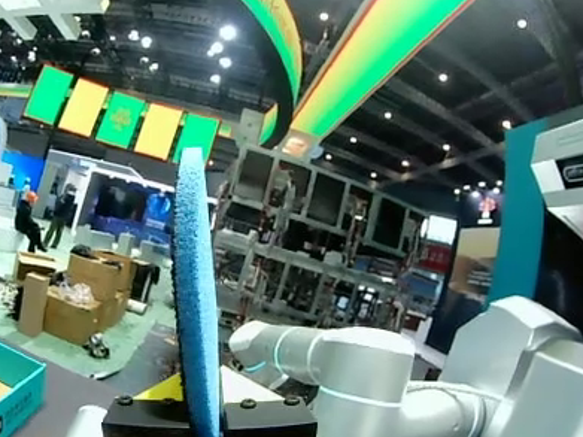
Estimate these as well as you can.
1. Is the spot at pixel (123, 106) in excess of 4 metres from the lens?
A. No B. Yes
B.
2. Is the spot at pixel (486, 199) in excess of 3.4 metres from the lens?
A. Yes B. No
A.
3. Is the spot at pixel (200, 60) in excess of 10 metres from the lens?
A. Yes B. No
B.
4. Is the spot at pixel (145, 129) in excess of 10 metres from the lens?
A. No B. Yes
A.
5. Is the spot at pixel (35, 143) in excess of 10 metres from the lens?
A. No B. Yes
A.
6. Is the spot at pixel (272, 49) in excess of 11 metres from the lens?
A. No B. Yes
A.
